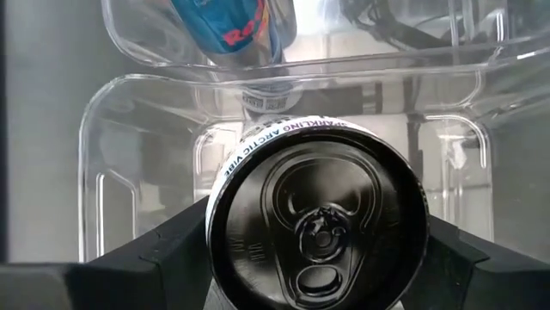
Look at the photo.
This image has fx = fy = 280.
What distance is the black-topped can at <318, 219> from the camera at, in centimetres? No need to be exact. Close to 7 cm.
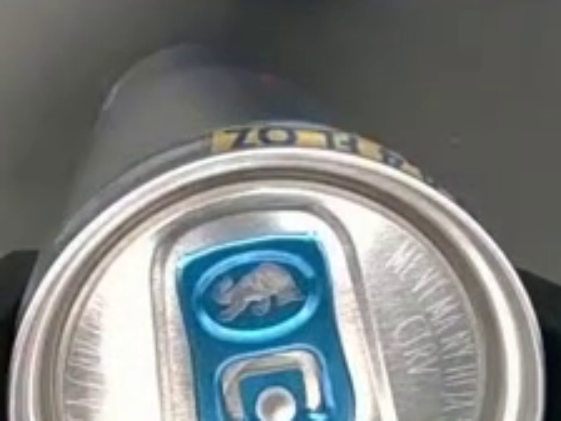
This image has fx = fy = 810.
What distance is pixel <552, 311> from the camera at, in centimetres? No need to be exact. Close to 9 cm.
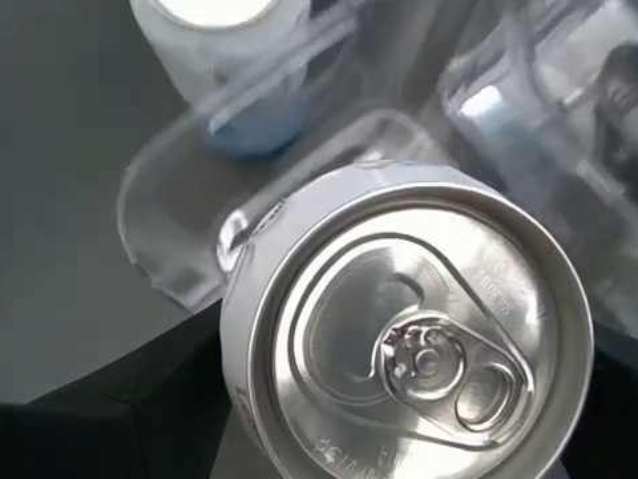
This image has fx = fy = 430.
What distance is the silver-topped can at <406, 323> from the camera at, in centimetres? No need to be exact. Close to 7 cm.
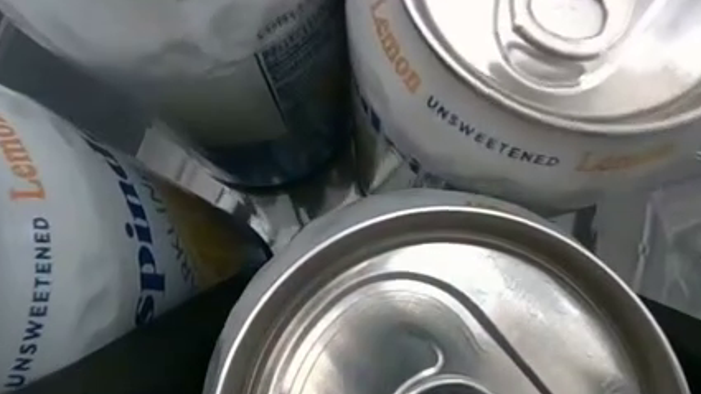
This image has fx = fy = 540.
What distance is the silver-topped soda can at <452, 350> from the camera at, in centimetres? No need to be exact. Close to 6 cm.
